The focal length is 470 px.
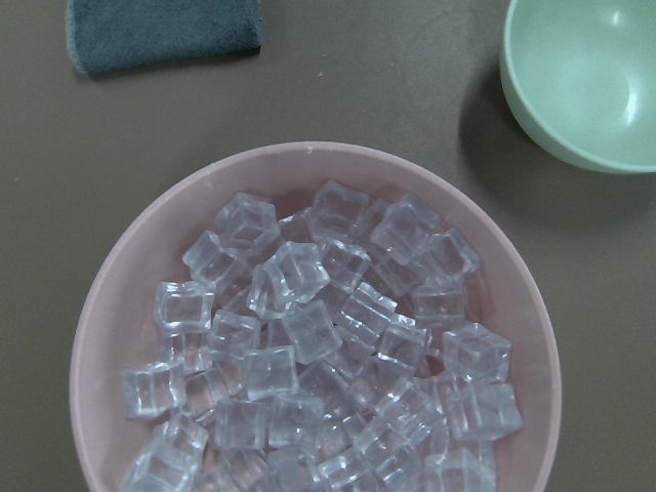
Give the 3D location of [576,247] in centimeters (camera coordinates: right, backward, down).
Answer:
(15.1, -28.9, 0.2)

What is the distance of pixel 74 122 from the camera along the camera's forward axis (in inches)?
12.30

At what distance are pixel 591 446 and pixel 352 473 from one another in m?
0.152

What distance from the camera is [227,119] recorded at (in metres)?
0.308

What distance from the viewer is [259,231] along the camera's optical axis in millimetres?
237

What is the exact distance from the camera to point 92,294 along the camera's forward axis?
0.640ft

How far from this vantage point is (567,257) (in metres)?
0.288

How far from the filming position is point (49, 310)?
0.300 m

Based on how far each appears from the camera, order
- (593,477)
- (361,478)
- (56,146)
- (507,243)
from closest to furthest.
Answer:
(507,243) < (361,478) < (593,477) < (56,146)

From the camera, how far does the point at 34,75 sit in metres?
0.317

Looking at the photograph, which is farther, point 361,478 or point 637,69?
point 637,69

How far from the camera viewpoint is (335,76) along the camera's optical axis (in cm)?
30.8

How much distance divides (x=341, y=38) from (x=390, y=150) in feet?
0.267

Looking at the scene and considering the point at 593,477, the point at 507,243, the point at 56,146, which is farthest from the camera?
the point at 56,146

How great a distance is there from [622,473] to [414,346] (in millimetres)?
156

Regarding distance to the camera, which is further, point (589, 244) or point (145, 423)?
point (589, 244)

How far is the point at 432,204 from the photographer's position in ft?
0.704

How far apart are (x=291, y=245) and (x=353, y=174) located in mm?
48

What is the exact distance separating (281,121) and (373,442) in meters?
0.198

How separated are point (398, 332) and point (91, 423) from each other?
14.4 cm

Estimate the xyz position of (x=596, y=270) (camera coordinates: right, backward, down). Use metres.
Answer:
(0.161, -0.287, 0.015)

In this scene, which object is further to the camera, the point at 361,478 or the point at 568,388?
the point at 568,388

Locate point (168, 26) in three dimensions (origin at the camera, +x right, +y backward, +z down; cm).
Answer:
(-10.3, -30.5, -14.1)
